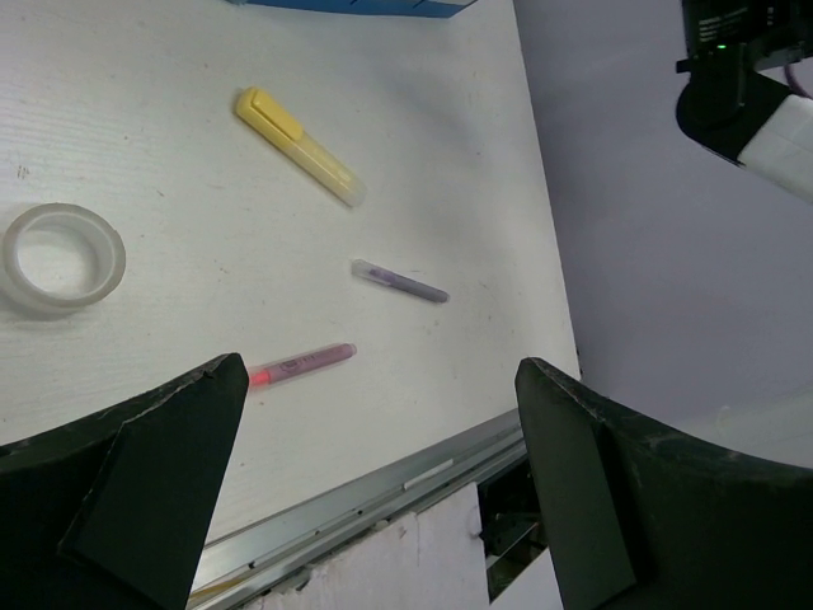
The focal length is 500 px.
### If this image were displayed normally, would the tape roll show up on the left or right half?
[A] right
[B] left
[B]

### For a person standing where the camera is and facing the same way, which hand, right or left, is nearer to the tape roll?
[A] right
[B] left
[B]

